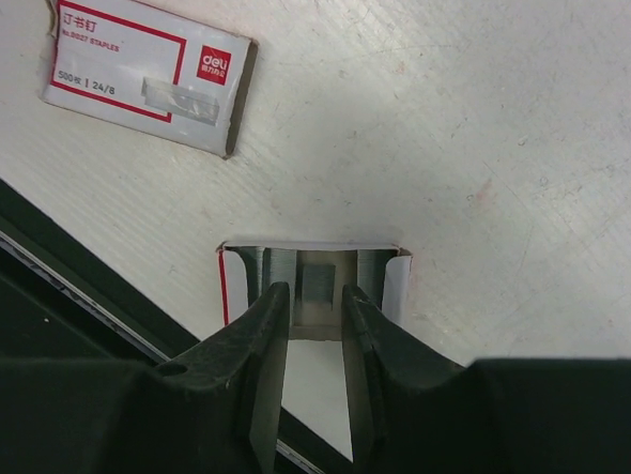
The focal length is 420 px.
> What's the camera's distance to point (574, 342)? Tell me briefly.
The estimated depth of point (574, 342) from the camera is 172 mm.
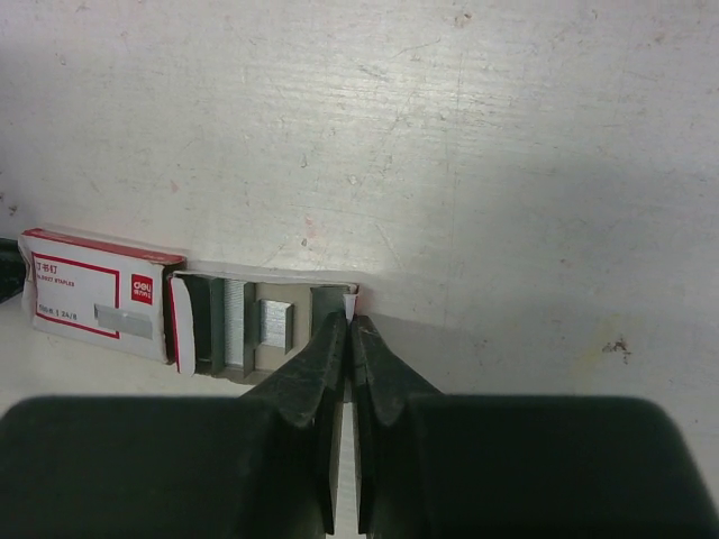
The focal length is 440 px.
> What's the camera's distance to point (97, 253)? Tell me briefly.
The estimated depth of point (97, 253) from the camera is 161 mm.
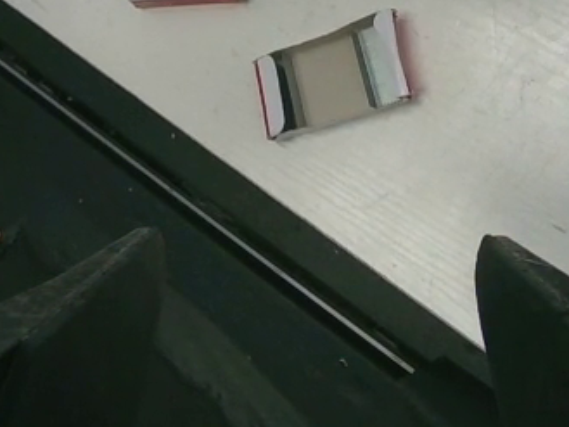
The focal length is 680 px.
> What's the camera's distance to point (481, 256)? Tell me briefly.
The estimated depth of point (481, 256) from the camera is 142 mm.
